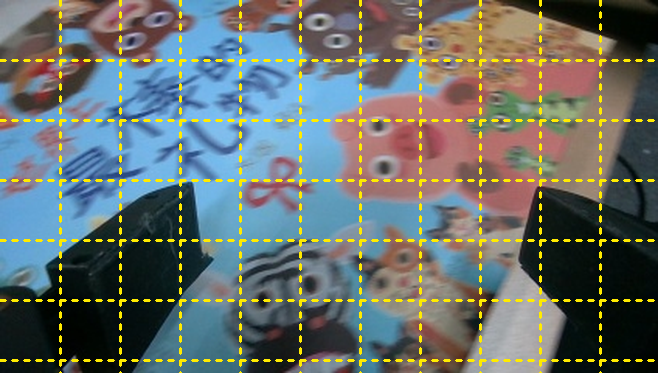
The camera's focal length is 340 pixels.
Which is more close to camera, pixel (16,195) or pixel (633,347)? pixel (633,347)
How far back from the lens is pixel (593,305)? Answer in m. 0.065
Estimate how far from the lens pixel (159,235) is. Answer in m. 0.070
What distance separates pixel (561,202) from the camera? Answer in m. 0.072
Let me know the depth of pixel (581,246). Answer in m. 0.068
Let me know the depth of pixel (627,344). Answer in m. 0.059
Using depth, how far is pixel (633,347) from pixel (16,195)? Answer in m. 0.207
